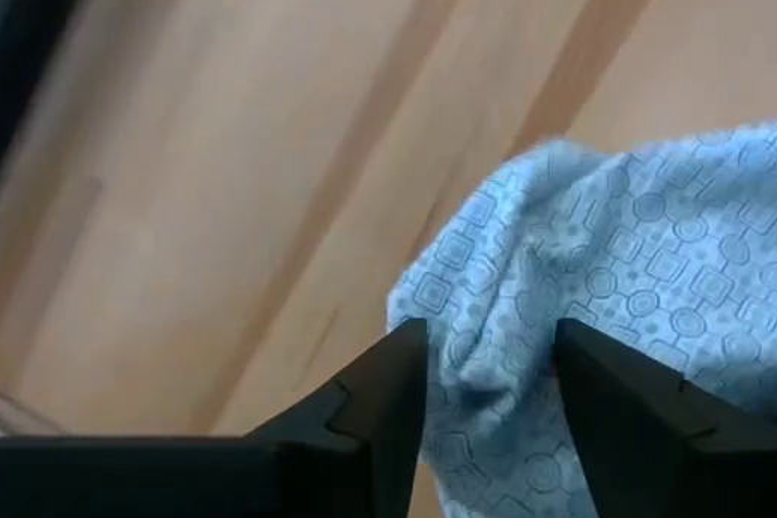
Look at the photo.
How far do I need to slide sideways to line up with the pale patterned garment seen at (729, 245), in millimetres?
Right: 49 mm.
